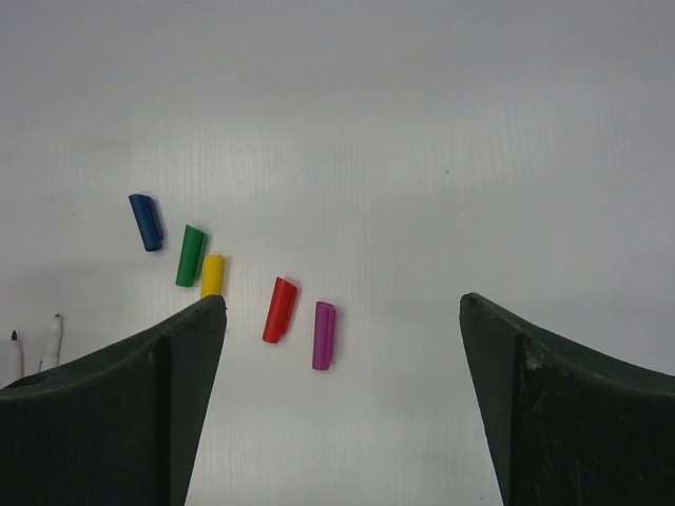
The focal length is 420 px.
The red-ended pen at 282,305 and the yellow cap at 214,263 differ in distance from the gripper's fingertips, and the farther object is the yellow cap.
The correct sideways move for the gripper to avoid the purple cap at 324,324 is to the right.
